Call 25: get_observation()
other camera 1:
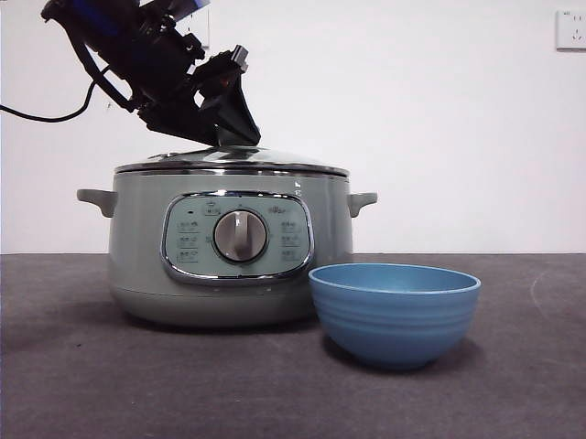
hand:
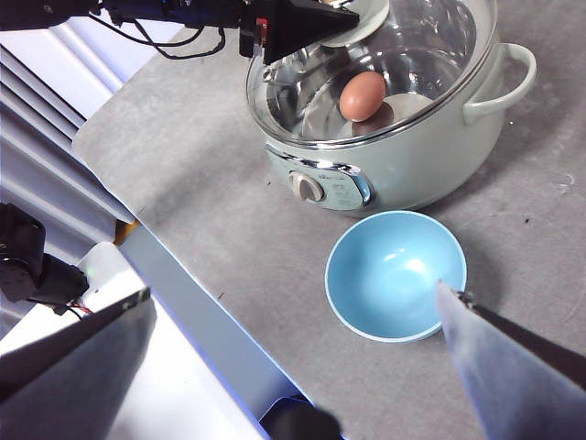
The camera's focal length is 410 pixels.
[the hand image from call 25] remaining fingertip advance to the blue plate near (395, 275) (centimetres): 23.6
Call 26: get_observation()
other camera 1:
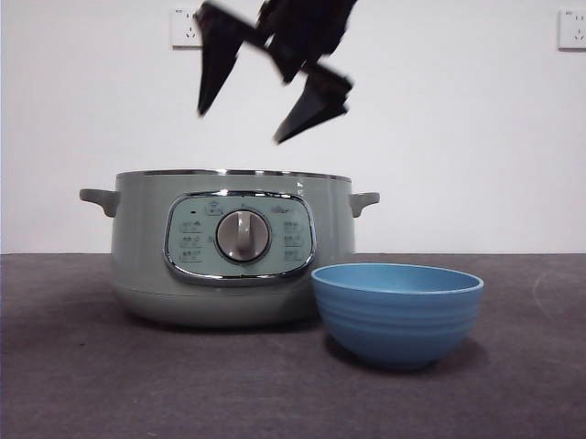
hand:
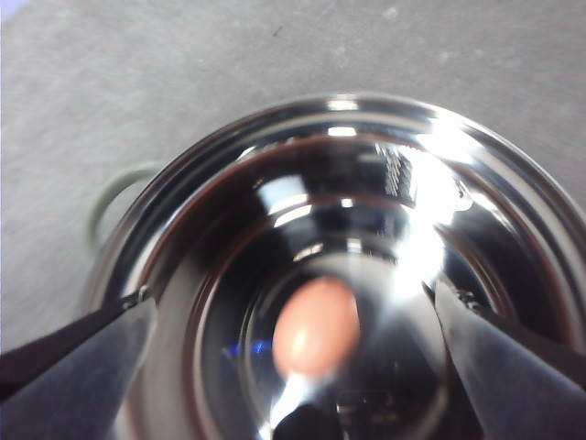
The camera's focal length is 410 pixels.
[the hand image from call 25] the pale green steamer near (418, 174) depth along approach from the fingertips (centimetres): 23.5
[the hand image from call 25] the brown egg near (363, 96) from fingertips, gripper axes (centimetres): 6.7 right; 3.6 up; 33.2 forward
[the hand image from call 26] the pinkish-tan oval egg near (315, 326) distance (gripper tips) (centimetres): 9.6
